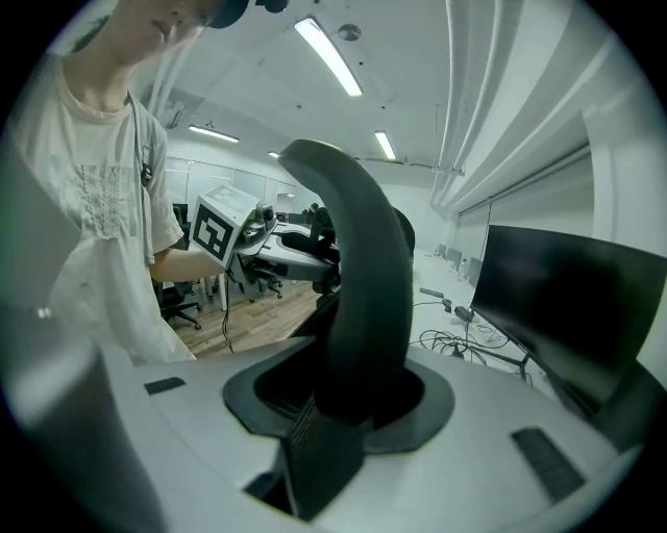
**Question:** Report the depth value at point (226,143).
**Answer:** About 302.5 centimeters.

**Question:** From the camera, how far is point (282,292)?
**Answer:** About 233.3 centimeters.

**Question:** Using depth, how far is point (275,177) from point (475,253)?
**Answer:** About 575.9 centimeters.

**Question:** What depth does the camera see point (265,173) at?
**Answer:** About 442.8 centimeters.

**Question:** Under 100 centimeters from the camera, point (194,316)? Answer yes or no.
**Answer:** No.

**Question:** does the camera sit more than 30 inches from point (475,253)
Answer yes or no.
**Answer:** Yes.

